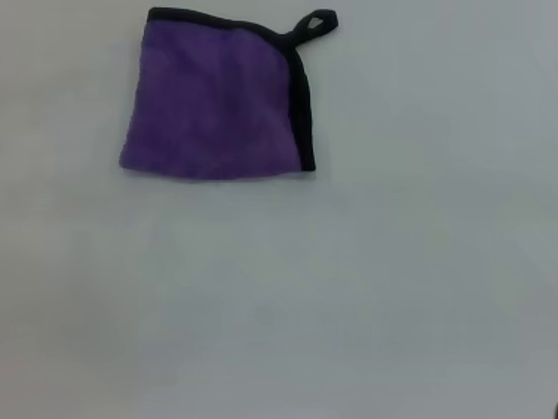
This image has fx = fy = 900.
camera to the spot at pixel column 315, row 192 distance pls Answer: approximately 21.7 inches
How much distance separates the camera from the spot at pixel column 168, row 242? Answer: approximately 21.1 inches
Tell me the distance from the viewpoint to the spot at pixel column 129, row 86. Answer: approximately 23.5 inches
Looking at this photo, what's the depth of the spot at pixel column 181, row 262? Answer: approximately 20.8 inches
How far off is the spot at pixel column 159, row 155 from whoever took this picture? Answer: approximately 22.2 inches
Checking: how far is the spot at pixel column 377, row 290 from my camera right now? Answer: approximately 20.3 inches
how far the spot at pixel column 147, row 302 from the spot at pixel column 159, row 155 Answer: approximately 3.9 inches
